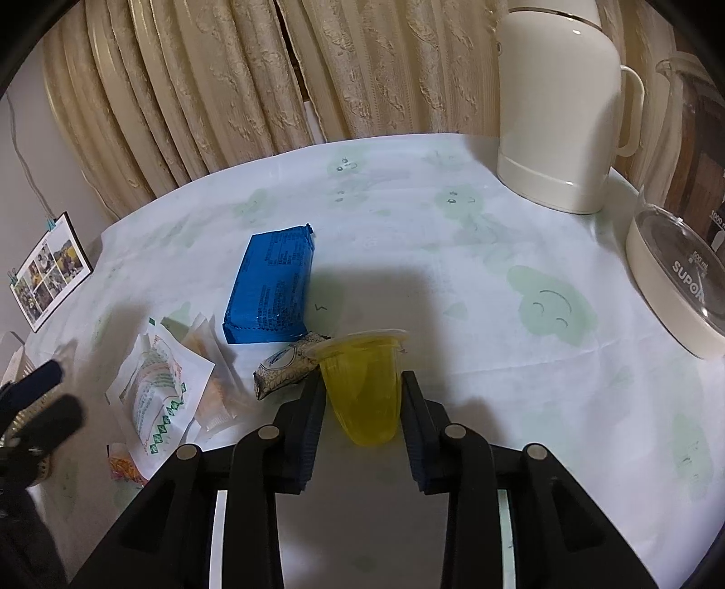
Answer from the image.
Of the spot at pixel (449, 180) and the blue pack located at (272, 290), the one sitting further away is the spot at pixel (449, 180).
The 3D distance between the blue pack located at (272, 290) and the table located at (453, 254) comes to 12 centimeters.
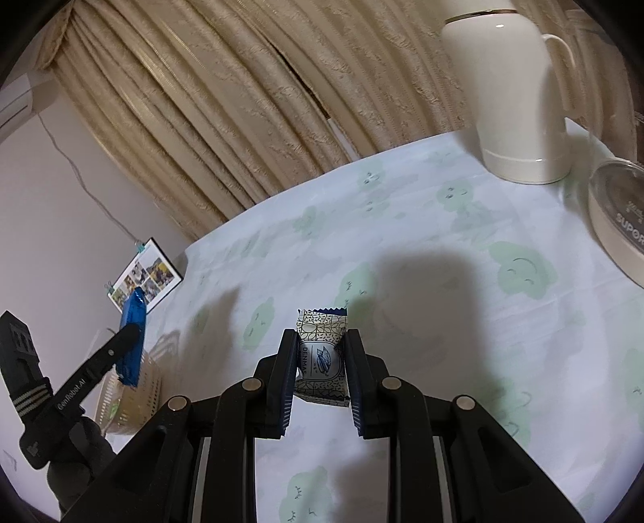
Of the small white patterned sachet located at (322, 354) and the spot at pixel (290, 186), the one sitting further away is the spot at pixel (290, 186).
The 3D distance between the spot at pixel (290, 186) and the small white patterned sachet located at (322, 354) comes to 91 centimeters.
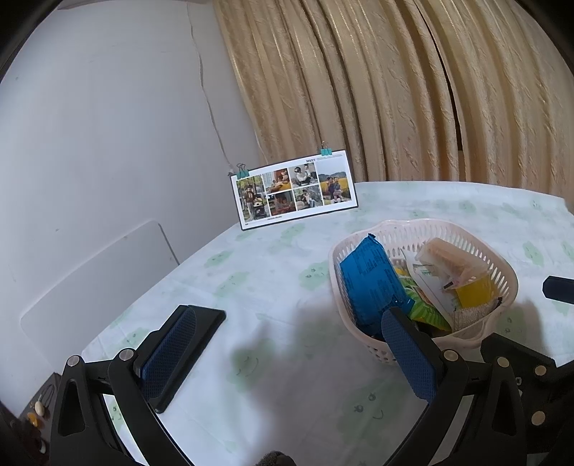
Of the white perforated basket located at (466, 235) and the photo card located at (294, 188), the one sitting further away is the photo card.
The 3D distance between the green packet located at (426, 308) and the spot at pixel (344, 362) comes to 9 centimeters.
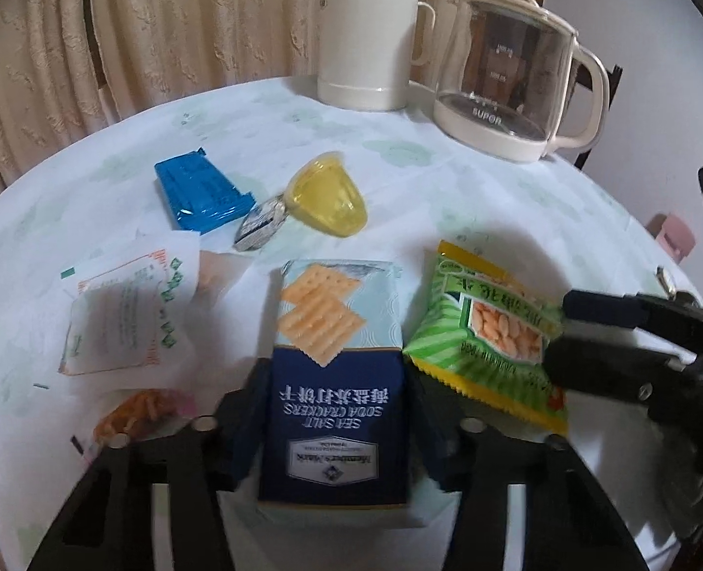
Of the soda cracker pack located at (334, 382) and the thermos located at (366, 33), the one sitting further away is the thermos.
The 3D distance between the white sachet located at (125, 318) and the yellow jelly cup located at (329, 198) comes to 13 centimeters.
